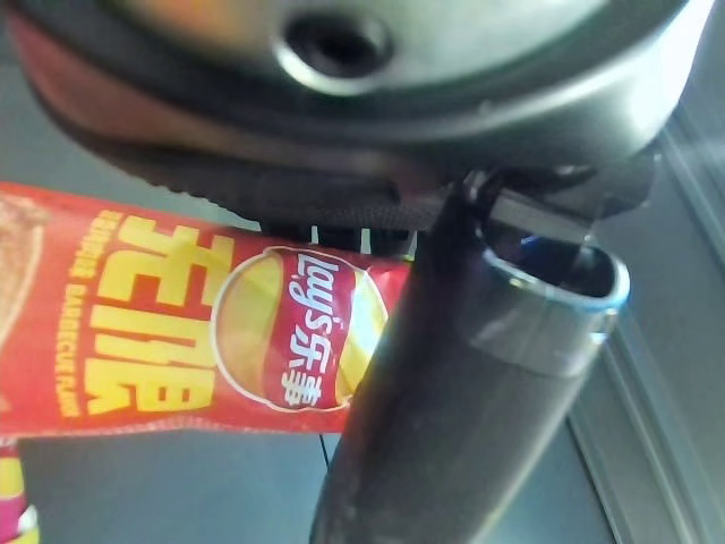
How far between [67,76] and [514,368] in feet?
0.239

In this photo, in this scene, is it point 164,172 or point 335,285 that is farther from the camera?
point 335,285

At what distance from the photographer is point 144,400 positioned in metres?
0.077

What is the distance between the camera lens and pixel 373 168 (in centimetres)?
5.0

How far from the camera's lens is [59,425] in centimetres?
7.4

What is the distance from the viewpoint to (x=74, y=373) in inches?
2.82

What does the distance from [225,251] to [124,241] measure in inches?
0.87

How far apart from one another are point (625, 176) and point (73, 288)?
0.106 meters

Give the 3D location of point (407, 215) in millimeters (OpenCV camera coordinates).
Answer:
(6, -15, 73)

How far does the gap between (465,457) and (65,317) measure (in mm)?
84

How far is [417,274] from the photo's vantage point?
0.064 meters

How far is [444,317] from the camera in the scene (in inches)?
2.26

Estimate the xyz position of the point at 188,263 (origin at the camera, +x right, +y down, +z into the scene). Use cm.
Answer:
(-4.7, -0.6, 8.5)

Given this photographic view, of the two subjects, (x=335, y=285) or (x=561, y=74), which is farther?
(x=335, y=285)

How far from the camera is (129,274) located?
0.256 feet

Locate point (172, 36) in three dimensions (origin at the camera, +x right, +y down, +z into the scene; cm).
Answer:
(-2.3, -2.8, 3.8)

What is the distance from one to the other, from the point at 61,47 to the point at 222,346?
2.33 inches

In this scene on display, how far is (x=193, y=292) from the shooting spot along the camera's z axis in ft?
0.269

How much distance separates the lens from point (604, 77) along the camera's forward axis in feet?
0.128

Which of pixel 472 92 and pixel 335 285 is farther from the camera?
pixel 335 285
